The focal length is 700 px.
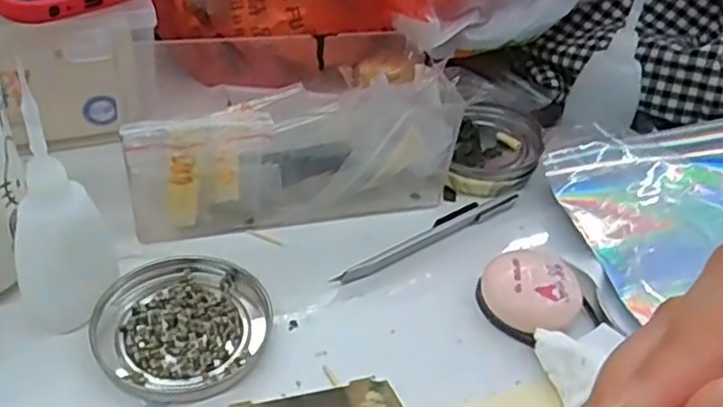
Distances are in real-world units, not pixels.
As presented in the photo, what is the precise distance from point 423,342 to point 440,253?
6.3 cm

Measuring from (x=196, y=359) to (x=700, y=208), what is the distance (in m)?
0.289

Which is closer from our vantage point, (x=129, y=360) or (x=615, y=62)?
(x=129, y=360)

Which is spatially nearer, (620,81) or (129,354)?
(129,354)

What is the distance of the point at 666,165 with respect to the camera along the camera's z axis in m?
0.407

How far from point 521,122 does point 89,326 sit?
29.2cm

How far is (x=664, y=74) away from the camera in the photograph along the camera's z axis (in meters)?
0.457

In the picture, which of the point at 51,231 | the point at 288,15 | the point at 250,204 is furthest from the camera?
the point at 288,15

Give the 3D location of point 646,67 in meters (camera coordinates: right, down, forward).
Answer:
(0.187, -0.089, 0.464)

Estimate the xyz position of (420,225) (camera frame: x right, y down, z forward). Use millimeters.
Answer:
(33, 12, 399)

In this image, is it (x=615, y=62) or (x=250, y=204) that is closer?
(x=250, y=204)

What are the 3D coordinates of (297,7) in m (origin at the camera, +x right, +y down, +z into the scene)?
(-0.040, -0.121, 0.436)

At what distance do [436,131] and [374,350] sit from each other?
0.125 metres

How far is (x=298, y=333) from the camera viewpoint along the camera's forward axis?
13.22 inches

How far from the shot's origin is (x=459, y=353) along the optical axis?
337 mm

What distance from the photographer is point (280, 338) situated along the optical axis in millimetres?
332

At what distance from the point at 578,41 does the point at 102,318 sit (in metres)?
0.374

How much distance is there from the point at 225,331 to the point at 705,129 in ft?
1.098

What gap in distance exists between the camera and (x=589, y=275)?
1.225 feet

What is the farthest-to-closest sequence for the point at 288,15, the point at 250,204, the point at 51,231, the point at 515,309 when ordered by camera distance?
the point at 288,15 > the point at 250,204 > the point at 515,309 > the point at 51,231

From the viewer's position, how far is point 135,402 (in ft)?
0.984

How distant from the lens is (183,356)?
31.7 cm

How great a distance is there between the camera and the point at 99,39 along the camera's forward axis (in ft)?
1.261
